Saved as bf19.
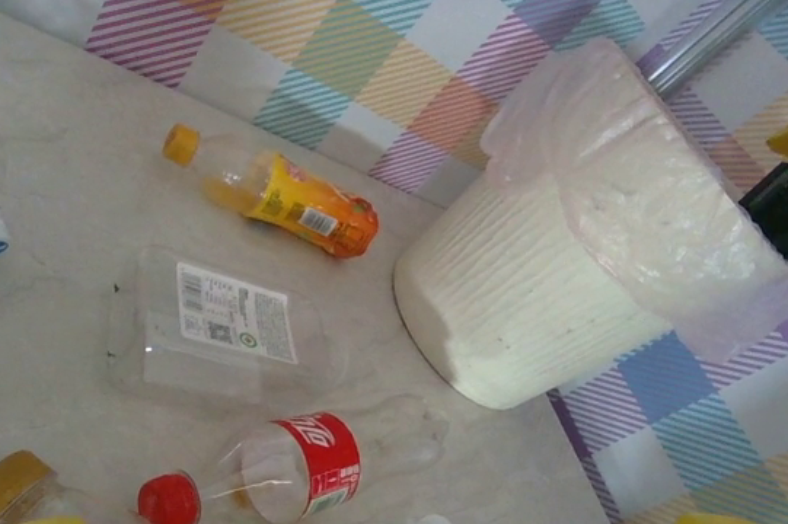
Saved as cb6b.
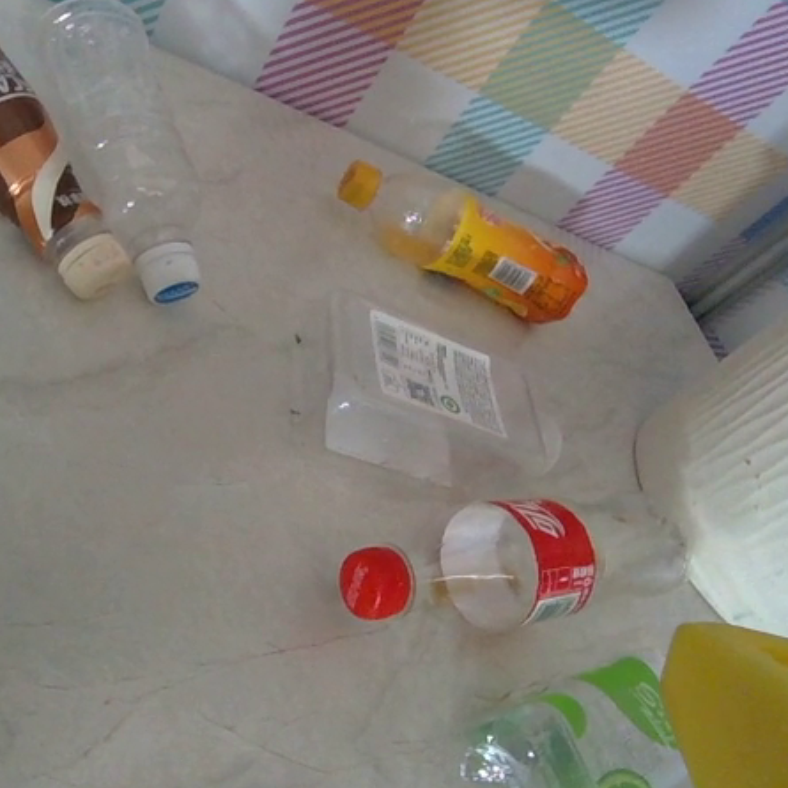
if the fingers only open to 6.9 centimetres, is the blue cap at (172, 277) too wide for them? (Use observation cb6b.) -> nope
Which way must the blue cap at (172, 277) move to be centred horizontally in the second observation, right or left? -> right
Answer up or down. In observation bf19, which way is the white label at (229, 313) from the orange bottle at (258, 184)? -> down
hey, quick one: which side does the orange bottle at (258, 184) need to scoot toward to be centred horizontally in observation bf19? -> right
